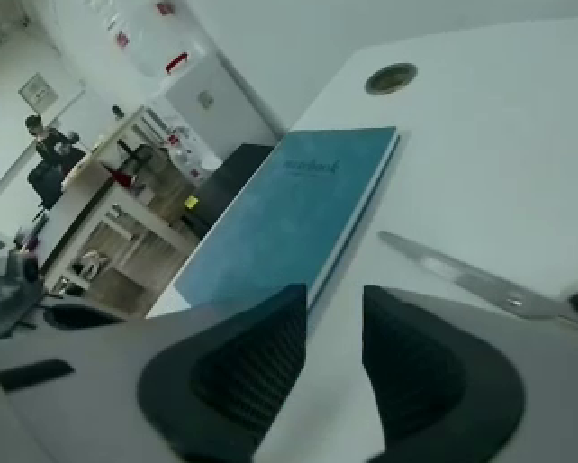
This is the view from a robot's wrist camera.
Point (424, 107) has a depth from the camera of 8.5 in.
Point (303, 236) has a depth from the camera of 8.1 in.
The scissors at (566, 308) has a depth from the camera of 3.7 in.
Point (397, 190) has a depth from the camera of 7.6 in.
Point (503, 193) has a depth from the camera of 5.5 in.
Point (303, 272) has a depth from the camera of 7.4 in.
